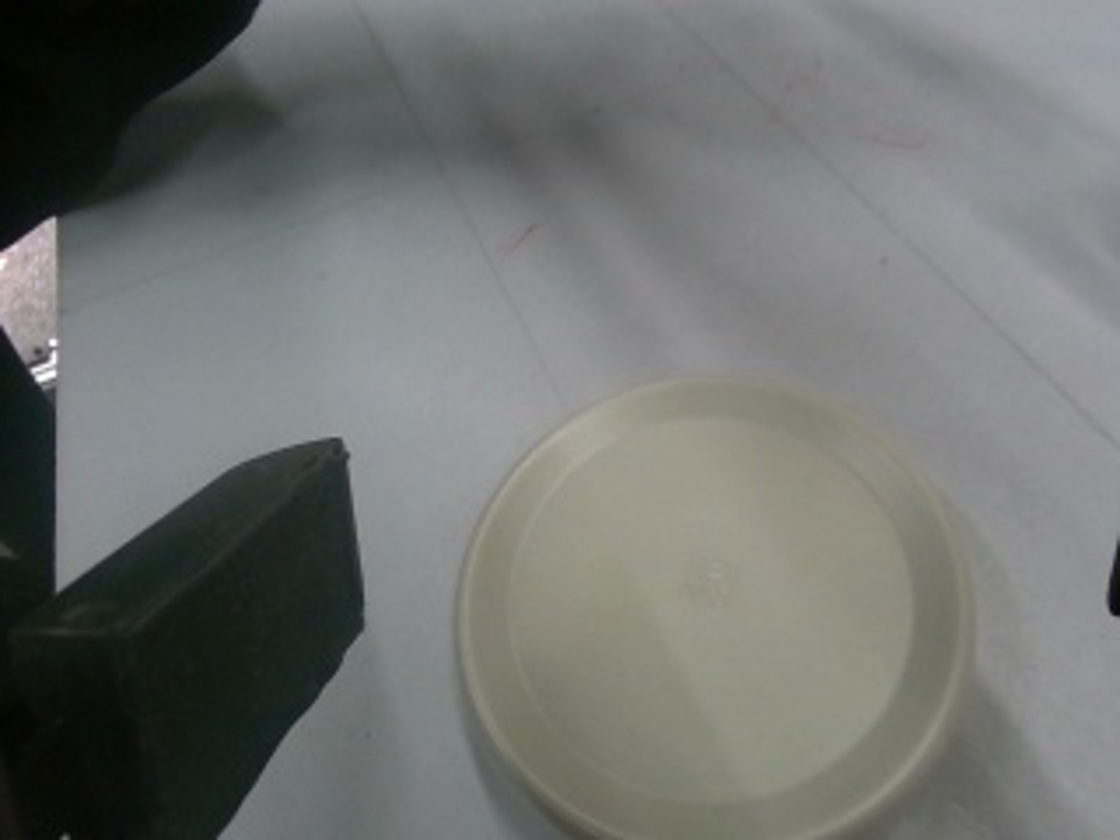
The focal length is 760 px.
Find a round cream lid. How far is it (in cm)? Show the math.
Pixel: (715, 600)
Edges: (460, 609), (974, 609)
Span in pixels = 974 - 460 = 514 px
Real span ≈ 7.9 cm
Depth = focal length * real span / span in pixels = 760 * 7.9 / 514 = 11.7 cm
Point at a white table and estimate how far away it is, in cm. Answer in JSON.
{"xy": [694, 225], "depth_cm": 19.3}
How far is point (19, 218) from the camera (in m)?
0.201
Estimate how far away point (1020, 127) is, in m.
0.204
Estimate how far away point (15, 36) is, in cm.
17.3
